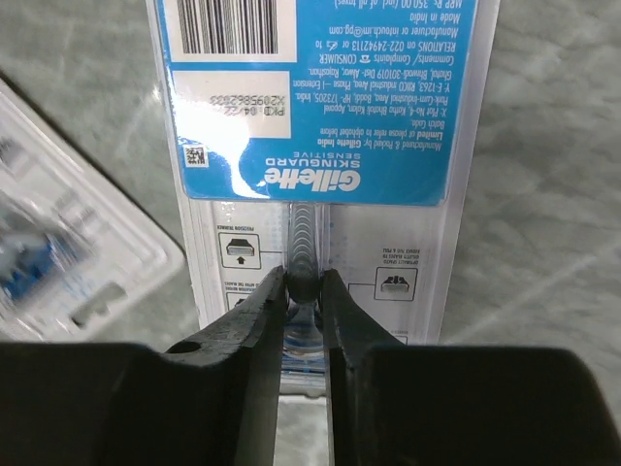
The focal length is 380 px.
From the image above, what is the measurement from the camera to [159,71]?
12.6 cm

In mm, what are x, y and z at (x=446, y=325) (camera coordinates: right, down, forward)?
(56, 41, 165)

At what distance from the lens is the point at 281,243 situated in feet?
0.487

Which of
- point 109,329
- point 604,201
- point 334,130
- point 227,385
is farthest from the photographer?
point 109,329

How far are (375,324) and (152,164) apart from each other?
102 millimetres

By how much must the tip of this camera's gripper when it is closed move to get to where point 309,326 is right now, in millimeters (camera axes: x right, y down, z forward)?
(2, 21, 7)

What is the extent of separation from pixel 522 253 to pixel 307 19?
11.5cm

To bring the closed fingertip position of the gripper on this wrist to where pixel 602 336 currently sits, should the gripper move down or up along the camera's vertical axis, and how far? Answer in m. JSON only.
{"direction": "down", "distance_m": 0.027}

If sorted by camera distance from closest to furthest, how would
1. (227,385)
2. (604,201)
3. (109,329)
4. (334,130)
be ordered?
(227,385) < (334,130) < (604,201) < (109,329)

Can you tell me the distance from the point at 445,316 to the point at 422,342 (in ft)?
0.049

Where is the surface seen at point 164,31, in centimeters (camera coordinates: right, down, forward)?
(-4.4, -5.7, 10.9)

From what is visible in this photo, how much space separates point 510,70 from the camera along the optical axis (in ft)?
0.391

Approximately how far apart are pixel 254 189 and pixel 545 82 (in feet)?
0.324

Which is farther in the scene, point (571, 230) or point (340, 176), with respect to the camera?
point (571, 230)

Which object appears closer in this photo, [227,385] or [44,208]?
[227,385]

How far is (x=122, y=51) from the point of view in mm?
125

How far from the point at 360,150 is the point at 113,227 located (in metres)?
0.108

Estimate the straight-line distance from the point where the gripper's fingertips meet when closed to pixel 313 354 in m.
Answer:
0.038

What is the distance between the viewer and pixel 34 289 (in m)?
0.172

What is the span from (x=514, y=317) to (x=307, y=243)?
9.5 centimetres

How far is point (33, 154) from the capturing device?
0.467 ft

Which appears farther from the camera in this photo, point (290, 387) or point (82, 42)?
point (290, 387)

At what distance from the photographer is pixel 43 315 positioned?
7.00 inches

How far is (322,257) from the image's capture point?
0.148m

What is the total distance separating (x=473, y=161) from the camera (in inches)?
5.22

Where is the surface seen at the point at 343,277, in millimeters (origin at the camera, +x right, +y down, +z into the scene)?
(10, 19, 153)

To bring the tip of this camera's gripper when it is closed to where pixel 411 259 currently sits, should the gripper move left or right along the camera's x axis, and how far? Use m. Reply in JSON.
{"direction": "right", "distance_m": 0.042}
